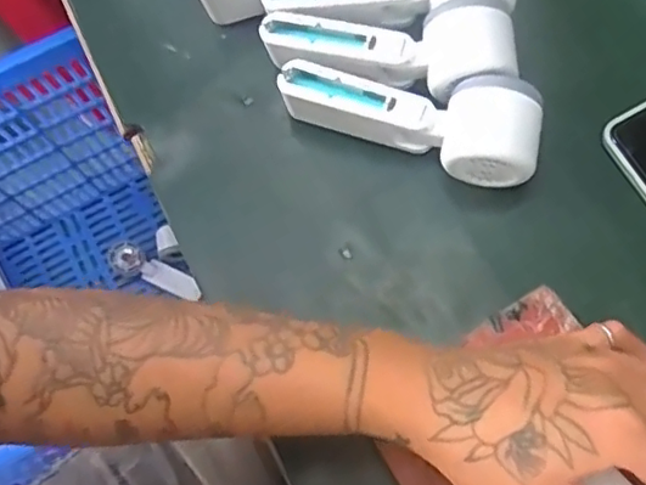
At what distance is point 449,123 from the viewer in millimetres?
417

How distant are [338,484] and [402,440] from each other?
4.12 inches

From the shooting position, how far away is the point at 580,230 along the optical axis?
439mm

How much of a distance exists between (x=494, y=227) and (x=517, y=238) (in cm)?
1.7

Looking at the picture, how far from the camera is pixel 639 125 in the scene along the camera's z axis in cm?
43.7

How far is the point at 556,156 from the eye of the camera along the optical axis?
0.439 m

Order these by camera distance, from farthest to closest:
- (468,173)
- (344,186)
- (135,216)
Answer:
(135,216) → (344,186) → (468,173)

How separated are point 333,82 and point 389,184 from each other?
0.275 feet

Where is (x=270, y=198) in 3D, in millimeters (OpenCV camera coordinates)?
(-37, -32, 489)

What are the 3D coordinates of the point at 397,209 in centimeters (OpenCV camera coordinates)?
(5.2, -2.3, 46.8)

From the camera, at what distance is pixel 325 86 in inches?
16.82

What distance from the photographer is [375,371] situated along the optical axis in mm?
311

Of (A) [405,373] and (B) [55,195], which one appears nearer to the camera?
(A) [405,373]

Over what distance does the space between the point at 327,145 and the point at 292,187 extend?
40mm

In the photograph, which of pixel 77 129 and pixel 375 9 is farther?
pixel 77 129

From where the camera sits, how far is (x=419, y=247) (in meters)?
0.468

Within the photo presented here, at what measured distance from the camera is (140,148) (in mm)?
474

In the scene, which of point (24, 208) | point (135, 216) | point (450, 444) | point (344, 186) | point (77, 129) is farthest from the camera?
point (135, 216)

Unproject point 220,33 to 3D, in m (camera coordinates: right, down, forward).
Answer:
(-0.074, -0.152, 0.487)

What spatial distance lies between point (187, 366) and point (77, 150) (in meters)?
0.896

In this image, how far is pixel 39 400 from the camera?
32.2cm

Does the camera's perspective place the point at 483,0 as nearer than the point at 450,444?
No

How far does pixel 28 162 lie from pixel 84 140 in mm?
91
